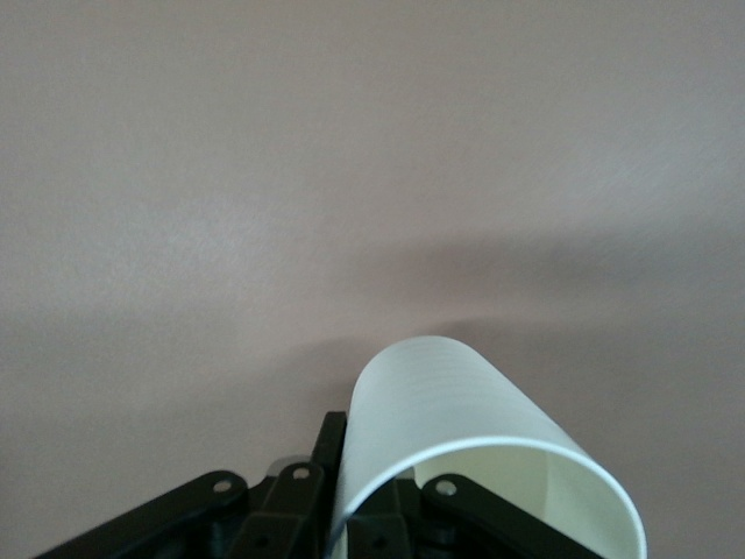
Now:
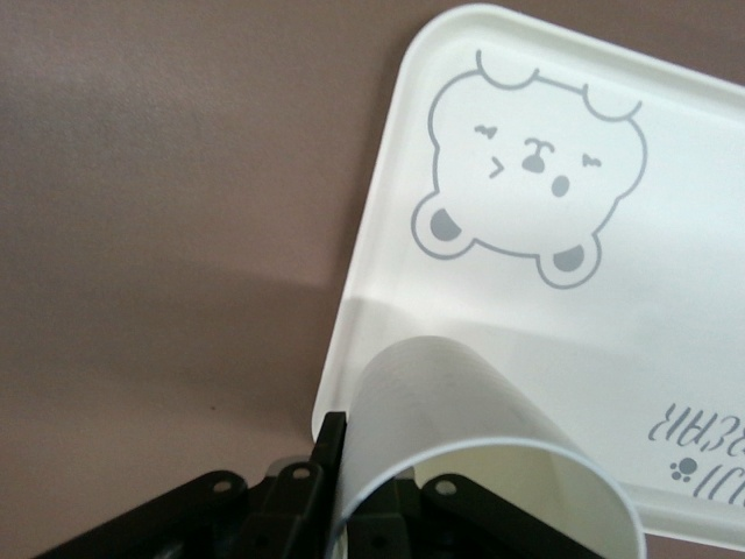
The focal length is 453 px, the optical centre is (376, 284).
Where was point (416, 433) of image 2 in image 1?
moved
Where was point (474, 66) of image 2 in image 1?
out of view
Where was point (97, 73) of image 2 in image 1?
[628, 88]
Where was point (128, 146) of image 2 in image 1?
[664, 136]
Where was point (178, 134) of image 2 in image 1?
[702, 110]
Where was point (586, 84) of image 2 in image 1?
out of view
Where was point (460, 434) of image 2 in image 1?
moved
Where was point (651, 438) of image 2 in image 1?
out of view
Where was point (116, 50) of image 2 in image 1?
[639, 64]
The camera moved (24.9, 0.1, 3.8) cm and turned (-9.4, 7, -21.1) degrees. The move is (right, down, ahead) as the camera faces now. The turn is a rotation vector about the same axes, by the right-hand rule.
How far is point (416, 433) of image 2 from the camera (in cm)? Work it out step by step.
Same point in image 1: it moved, so can't triangulate
Estimated depth ≈ 12.2 cm
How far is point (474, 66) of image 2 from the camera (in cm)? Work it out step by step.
Same point in image 1: out of view, so can't triangulate
Estimated depth ≈ 19.1 cm
